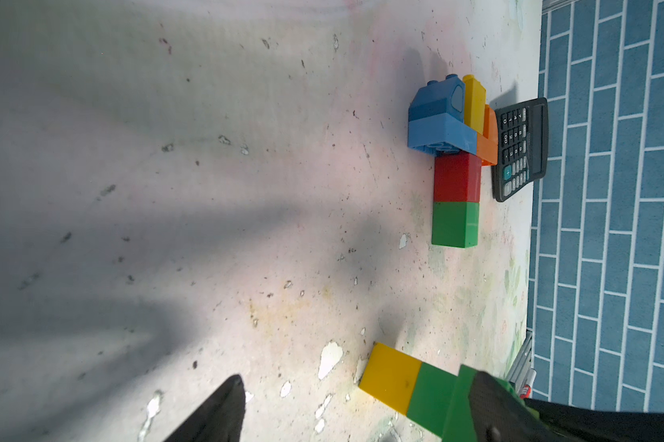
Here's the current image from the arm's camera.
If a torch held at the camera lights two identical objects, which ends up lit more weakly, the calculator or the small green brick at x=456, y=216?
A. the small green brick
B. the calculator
B
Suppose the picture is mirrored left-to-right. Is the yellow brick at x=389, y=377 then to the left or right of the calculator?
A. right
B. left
A
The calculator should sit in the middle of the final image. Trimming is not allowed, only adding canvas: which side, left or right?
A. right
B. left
A
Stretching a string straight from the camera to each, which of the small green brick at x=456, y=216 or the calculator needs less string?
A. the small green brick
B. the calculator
A
